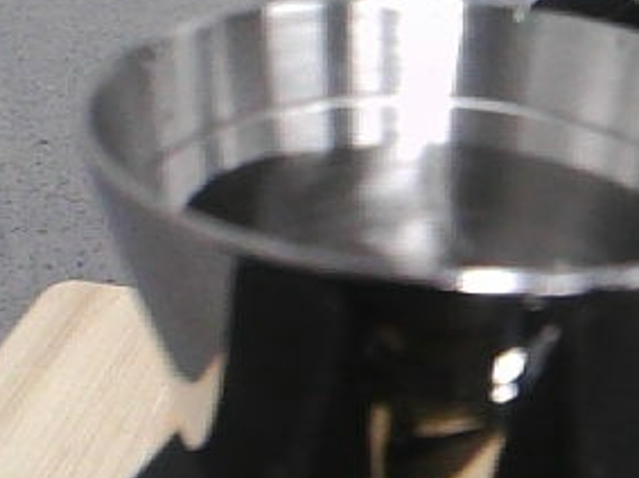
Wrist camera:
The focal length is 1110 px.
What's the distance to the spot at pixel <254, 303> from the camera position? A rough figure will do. The camera is 70 millimeters from the spot at pixel <254, 303>.
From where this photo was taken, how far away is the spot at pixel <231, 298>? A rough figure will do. About 71 millimeters from the camera.
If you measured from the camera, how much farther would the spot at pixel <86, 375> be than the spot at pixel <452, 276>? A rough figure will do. 257 millimeters, approximately.
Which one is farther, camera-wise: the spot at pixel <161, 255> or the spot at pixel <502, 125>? The spot at pixel <502, 125> is the more distant one.
